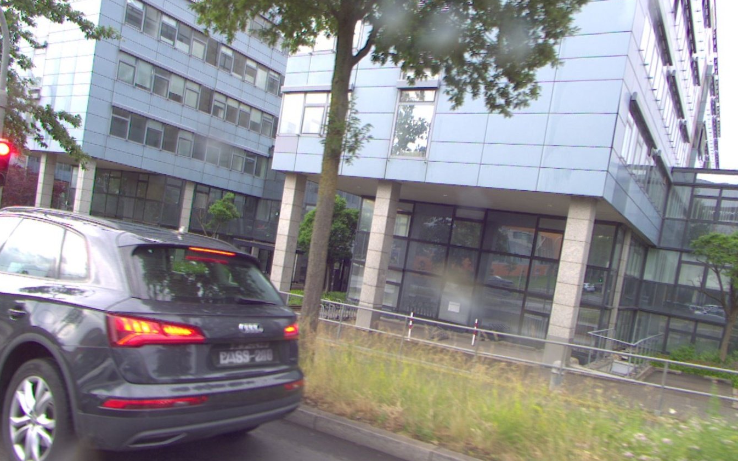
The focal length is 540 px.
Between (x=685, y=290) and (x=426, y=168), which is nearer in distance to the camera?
(x=426, y=168)

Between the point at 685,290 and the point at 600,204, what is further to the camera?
the point at 685,290

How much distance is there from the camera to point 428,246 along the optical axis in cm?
2665

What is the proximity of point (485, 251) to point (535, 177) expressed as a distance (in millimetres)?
7688

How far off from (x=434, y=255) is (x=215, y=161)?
26014 mm

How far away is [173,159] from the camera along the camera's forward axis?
1519 inches

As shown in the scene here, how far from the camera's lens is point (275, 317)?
379 cm

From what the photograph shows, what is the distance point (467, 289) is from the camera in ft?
83.1

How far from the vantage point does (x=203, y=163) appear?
4065cm

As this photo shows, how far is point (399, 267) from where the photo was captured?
1077 inches

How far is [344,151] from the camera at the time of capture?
7.03 meters

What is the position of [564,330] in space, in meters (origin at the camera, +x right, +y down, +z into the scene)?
(6.24, 3.07, 17.04)

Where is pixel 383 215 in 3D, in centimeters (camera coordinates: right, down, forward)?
(59, -57, 2137)

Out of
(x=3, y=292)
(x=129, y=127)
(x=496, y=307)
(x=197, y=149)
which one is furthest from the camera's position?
(x=197, y=149)

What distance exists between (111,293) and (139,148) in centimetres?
3629

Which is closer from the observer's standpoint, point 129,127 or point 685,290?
point 685,290

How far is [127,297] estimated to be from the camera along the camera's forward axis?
123 inches

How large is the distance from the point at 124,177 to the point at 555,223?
31978 mm

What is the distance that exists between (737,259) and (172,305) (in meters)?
20.3

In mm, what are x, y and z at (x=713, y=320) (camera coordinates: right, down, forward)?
(17514, 4418, 27164)

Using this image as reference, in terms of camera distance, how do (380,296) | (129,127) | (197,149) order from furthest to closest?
(197,149), (129,127), (380,296)

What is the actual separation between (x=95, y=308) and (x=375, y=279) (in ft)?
59.9

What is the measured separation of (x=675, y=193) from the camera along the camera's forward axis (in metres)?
28.9
